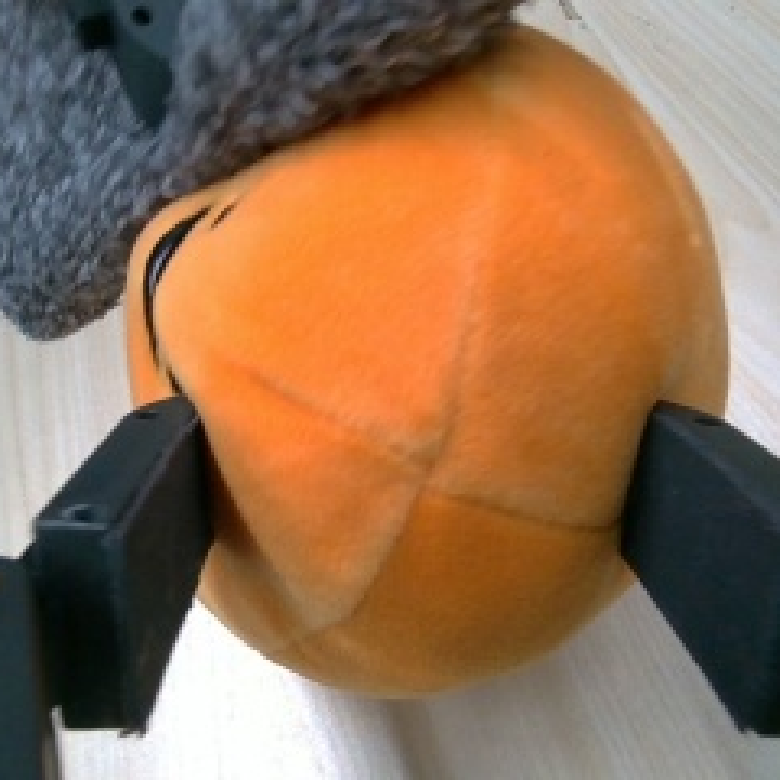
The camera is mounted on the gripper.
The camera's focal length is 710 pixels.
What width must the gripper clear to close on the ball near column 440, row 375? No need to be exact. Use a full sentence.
The ball near column 440, row 375 is approximately 7 centimetres in width.
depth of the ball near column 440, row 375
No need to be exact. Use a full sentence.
The ball near column 440, row 375 sits 9 centimetres from the camera.
